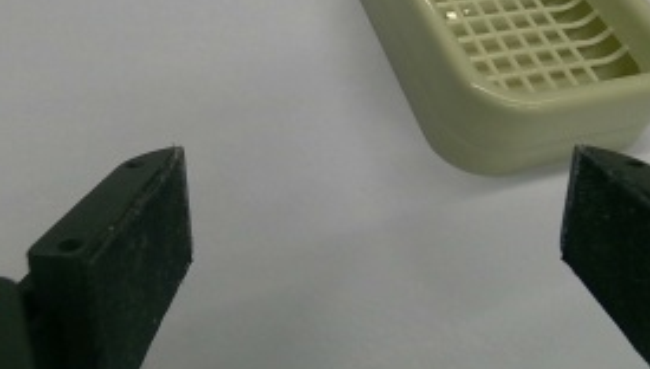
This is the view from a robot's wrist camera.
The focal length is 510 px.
Operator: How far does the pale green soap dish at <521, 22> sit from the surface at <412, 216> (cm)?
Robot: 9.3 cm
Operator: Would the pale green soap dish at <521, 22> be more than 30 cm from the camera in this shot? (Y/N)
Robot: N
Operator: Check the photo: how much farther is the surface at <547, 249> than the surface at <119, 280> (cm)?
Robot: 8.6 cm
Operator: Depth reading at the surface at <464, 221> (cm)?
Robot: 16.1 cm
